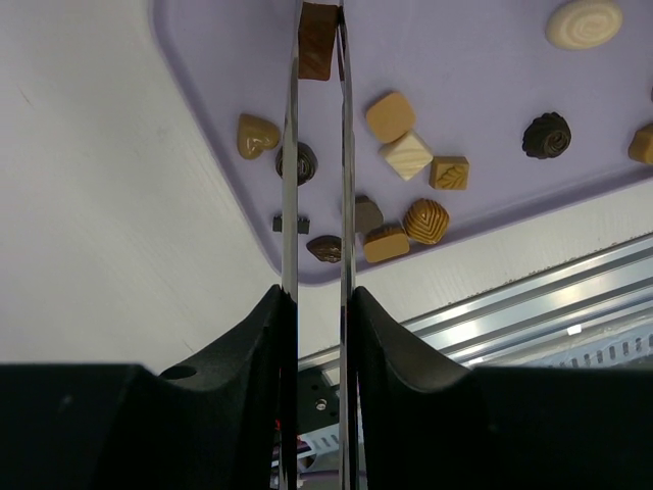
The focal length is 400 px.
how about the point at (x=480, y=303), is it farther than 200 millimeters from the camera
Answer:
yes
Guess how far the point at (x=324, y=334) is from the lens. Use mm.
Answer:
approximately 348 millimeters
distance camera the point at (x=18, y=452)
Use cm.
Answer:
approximately 3.0 centimeters
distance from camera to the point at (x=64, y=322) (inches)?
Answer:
approximately 13.4 inches
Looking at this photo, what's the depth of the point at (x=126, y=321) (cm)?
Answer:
approximately 34.0 centimeters
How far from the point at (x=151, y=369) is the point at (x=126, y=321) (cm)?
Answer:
approximately 5.7 centimeters
